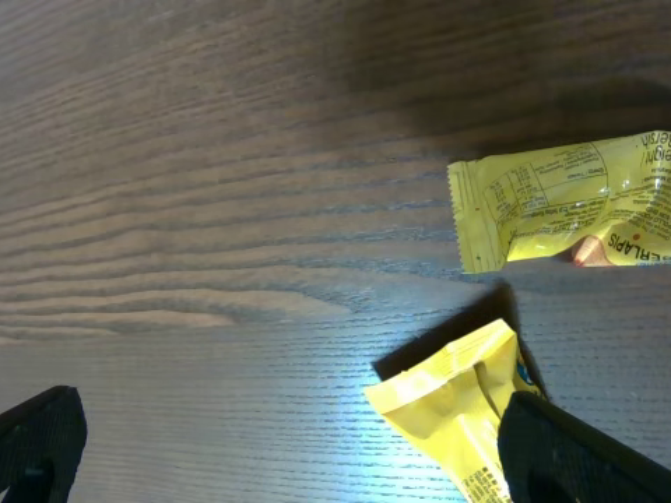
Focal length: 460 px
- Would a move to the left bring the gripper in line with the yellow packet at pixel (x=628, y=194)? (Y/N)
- N
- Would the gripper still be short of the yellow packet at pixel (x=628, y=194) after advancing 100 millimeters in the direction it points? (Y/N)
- N
